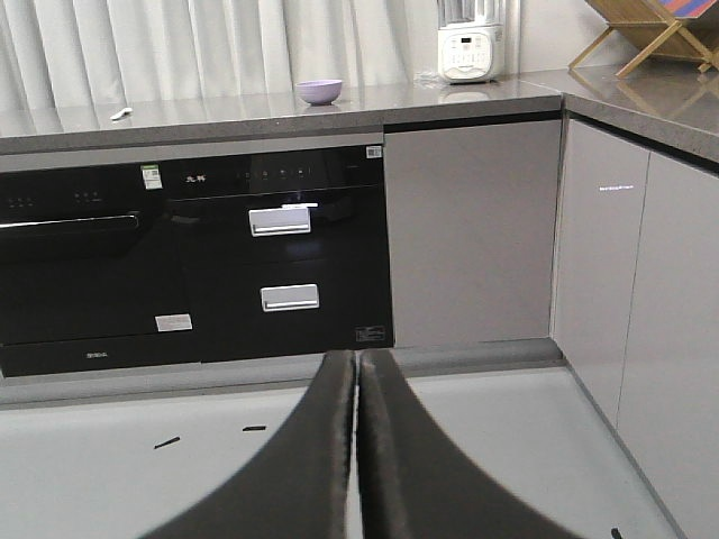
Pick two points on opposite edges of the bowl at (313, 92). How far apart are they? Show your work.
Physical size: about 11.2 cm
Edge pixels: (298, 92), (339, 92)
Size in pixels = 339 - 298 = 41 px
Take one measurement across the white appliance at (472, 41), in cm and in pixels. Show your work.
Physical size: about 19.3 cm
Edge pixels: (438, 41), (503, 41)
Size in pixels = 503 - 438 = 65 px
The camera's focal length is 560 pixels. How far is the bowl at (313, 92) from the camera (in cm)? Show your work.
Depth = focal length * physical size / size in pixels = 560 * 11.2 / 41 = 153.0 cm
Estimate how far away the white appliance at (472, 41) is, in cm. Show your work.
Depth = focal length * physical size / size in pixels = 560 * 19.3 / 65 = 166.3 cm
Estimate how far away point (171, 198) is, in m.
1.476
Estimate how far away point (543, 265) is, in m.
1.570
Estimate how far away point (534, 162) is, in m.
1.449
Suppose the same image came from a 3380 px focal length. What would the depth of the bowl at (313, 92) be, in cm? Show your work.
Depth = focal length * physical size / size in pixels = 3380 * 11.2 / 41 = 923.3 cm
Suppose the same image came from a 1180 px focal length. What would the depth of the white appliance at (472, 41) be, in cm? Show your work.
Depth = focal length * physical size / size in pixels = 1180 * 19.3 / 65 = 350.4 cm
